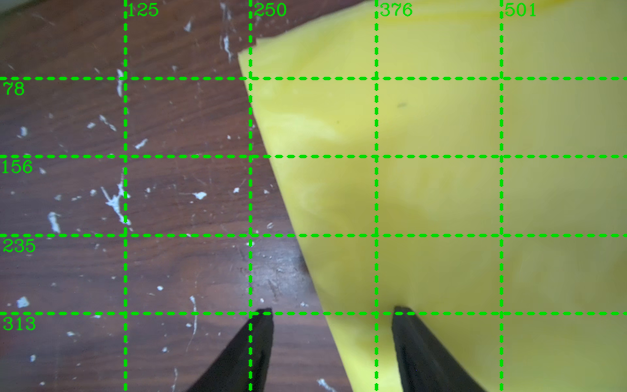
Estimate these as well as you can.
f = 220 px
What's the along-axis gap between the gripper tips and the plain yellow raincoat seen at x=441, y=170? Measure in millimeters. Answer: 19 millimeters
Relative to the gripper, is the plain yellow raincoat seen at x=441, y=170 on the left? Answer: no
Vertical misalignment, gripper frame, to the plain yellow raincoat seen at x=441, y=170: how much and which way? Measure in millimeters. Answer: up: 58 millimeters
